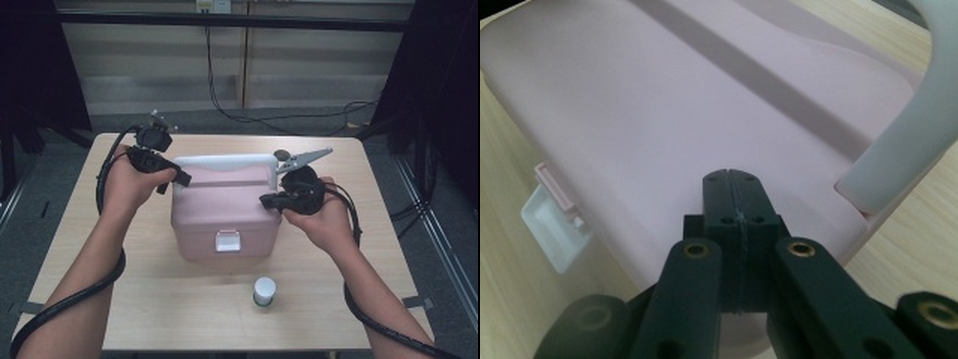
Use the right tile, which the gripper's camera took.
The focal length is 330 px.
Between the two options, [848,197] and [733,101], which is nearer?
[848,197]

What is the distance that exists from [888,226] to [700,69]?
209 mm

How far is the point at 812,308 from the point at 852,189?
54mm

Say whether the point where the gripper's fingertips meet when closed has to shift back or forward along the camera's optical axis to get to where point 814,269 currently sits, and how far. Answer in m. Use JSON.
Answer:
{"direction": "back", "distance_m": 0.048}

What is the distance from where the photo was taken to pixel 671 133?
12.8cm

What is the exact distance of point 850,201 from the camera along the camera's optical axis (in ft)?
0.334

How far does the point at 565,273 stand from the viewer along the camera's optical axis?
0.250 metres

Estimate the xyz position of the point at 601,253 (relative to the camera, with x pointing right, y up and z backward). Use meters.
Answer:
(-0.097, -0.061, -0.261)

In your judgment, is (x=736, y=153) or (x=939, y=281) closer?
(x=736, y=153)

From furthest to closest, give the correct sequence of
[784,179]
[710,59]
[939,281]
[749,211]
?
[939,281] → [710,59] → [784,179] → [749,211]

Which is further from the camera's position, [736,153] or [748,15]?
[748,15]

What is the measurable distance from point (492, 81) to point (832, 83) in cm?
16.5

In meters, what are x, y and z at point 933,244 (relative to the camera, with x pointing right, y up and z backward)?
(0.169, -0.051, -0.266)

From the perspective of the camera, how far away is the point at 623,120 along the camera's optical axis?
0.133 metres

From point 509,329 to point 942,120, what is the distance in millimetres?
291

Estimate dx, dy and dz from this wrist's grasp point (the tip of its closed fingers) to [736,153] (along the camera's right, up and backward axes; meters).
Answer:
(0.004, 0.016, -0.007)

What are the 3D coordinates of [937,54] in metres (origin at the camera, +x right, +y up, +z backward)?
(0.045, 0.026, -0.070)

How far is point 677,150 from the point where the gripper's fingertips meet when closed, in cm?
2.6

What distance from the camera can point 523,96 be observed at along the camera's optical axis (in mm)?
142

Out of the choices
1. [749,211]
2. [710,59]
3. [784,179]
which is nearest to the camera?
[749,211]

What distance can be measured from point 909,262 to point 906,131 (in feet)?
0.718

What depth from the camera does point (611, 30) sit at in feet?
0.565

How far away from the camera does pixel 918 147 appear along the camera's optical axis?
0.272ft

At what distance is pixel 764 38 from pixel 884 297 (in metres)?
0.204

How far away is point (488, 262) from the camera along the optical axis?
10.14 inches

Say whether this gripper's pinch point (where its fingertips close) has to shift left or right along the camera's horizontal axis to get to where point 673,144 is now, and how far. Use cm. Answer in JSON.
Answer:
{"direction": "left", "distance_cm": 1.9}

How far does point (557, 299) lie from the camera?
9.62 inches
